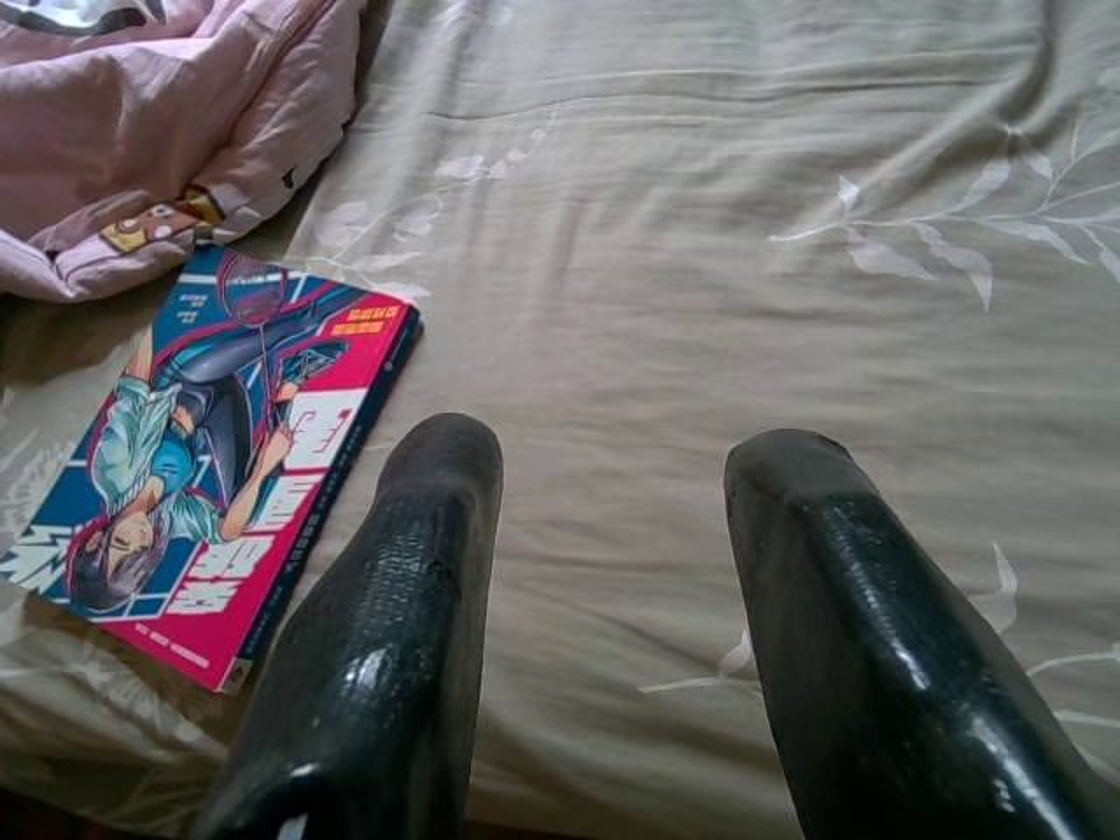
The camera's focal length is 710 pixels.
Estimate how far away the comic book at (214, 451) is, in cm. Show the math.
Physical span ~ 20.3 cm
Edge pixels: (116, 633), (310, 275)
Span in the image = sqrt((310 - 116)**2 + (633 - 275)**2) = 407 px
Distance from the camera = focal length * physical span / span in the image = 710 * 20.3 / 407 = 35.4 cm
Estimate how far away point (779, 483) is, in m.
0.081
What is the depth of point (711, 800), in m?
0.290
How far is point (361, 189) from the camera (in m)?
0.411
